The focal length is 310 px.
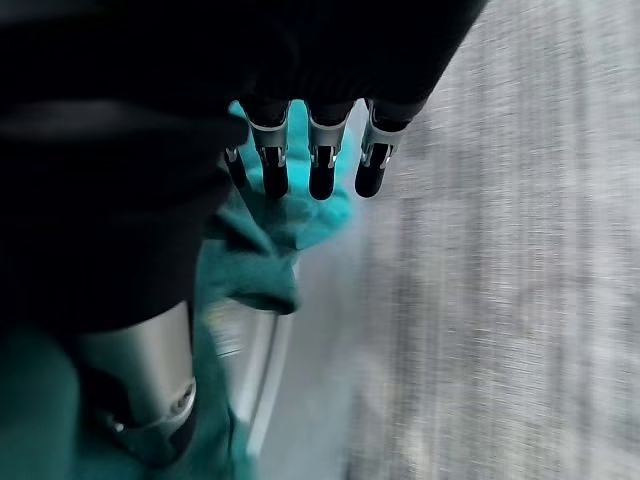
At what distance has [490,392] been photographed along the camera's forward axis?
0.285m

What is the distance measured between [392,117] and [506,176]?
0.253 metres

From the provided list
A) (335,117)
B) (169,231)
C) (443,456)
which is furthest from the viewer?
(443,456)

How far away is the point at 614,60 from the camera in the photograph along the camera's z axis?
266 mm

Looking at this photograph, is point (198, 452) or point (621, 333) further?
point (621, 333)

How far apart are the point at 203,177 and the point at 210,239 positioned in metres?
0.094

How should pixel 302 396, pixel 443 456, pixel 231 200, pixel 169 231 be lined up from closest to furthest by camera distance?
pixel 169 231, pixel 231 200, pixel 302 396, pixel 443 456

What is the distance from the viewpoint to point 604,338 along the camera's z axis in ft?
0.831

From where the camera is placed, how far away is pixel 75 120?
4.5 centimetres

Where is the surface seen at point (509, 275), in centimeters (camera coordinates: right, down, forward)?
(18.8, 1.8, 28.8)

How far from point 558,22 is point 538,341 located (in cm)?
29.7

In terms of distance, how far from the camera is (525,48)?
0.981 ft

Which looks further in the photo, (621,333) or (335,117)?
(621,333)

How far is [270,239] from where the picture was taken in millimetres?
177

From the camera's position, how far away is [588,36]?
0.276 m

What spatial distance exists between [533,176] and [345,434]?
0.997 ft

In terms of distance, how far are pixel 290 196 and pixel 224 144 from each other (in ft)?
0.405

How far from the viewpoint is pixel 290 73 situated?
0.223 ft

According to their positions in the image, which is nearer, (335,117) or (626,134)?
(335,117)

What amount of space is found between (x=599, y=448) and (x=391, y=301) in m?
0.199

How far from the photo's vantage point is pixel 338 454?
11.85 inches

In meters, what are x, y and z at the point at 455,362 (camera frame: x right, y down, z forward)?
(0.145, 0.102, 0.301)

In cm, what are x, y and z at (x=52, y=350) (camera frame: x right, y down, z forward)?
(-6.1, 2.3, 7.6)
